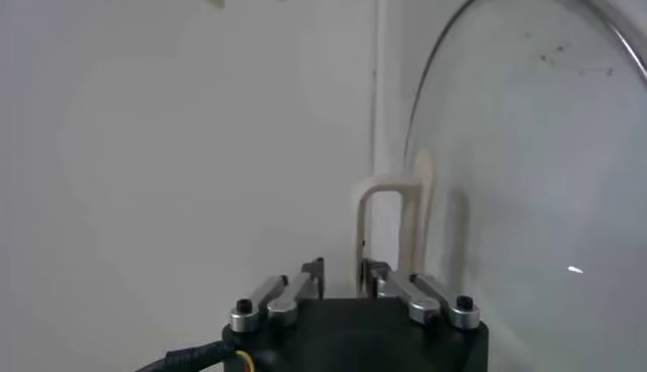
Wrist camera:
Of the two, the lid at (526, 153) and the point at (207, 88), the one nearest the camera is the lid at (526, 153).
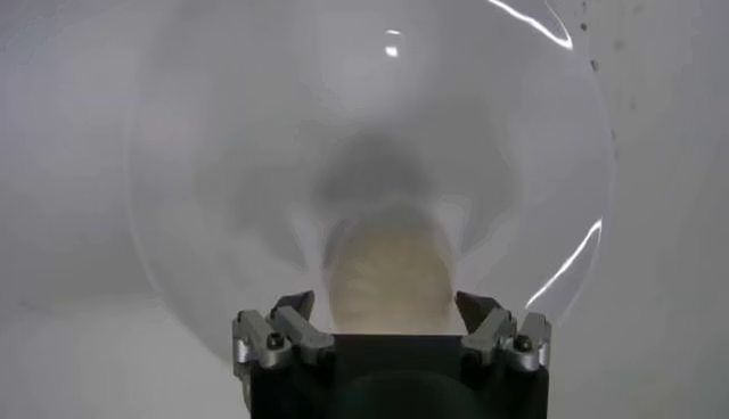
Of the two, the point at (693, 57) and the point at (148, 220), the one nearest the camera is the point at (148, 220).
